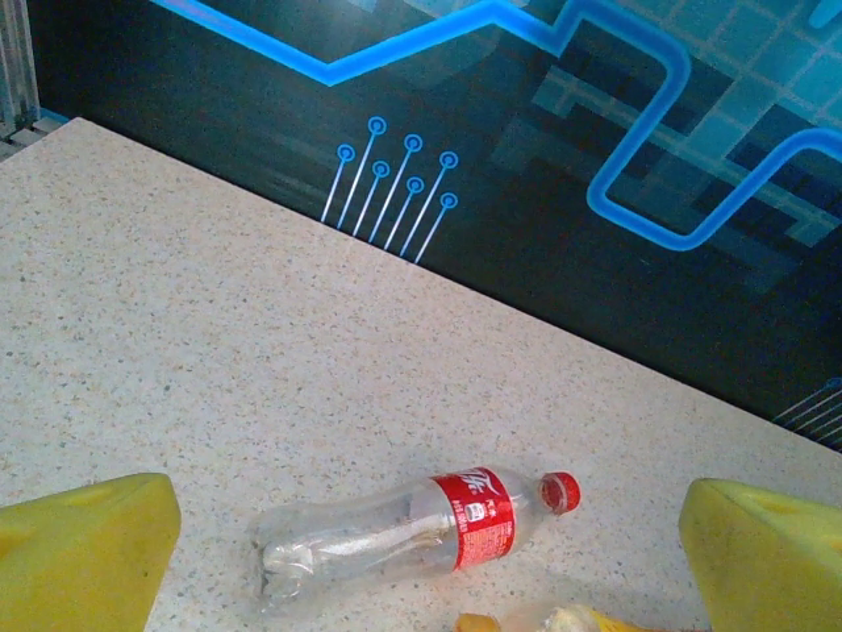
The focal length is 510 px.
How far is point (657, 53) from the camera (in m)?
0.40
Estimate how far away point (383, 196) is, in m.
0.52
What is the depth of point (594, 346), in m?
0.60
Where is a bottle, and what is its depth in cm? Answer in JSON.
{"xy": [457, 520], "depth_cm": 31.7}
